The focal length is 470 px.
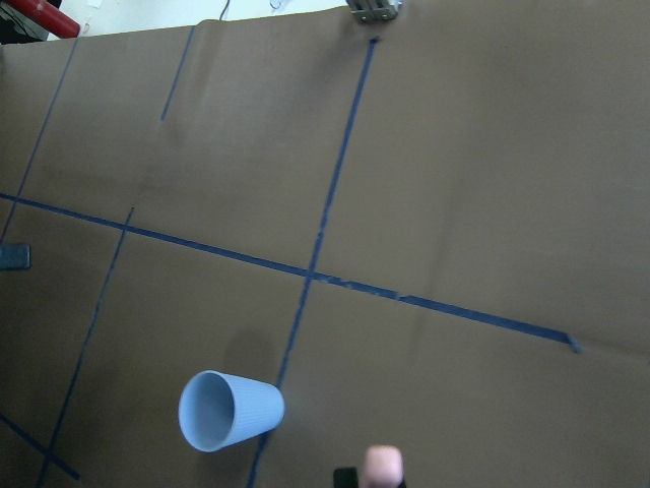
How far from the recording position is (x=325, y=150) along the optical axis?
2.155 ft

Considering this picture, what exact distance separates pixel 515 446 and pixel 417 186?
0.300 meters

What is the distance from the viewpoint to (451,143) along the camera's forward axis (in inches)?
22.28

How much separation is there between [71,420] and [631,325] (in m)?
0.809

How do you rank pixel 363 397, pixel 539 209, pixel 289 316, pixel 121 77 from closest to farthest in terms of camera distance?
pixel 539 209 < pixel 363 397 < pixel 289 316 < pixel 121 77

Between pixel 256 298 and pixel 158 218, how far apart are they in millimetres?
263

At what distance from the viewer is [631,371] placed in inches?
16.68

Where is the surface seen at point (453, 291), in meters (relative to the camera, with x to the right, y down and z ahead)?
(0.141, 0.054, 0.521)

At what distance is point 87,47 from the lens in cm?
106.2

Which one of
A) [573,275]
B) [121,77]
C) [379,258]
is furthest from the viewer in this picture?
[121,77]

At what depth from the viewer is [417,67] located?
616 mm

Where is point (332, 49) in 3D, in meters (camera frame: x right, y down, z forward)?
(0.009, -0.287, 0.697)

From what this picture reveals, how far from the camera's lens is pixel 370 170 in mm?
613

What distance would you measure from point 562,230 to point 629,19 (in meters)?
0.242

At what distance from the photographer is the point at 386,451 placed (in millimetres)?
202

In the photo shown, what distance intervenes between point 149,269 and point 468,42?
1.918 feet

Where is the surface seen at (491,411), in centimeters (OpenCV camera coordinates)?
(16.5, 16.9, 47.1)

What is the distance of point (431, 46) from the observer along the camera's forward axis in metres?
0.615

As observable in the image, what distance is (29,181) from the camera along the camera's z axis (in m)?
1.038

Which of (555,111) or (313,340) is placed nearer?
(555,111)

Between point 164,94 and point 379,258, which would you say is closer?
point 379,258

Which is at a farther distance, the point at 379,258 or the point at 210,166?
the point at 210,166

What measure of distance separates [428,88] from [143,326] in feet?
1.816
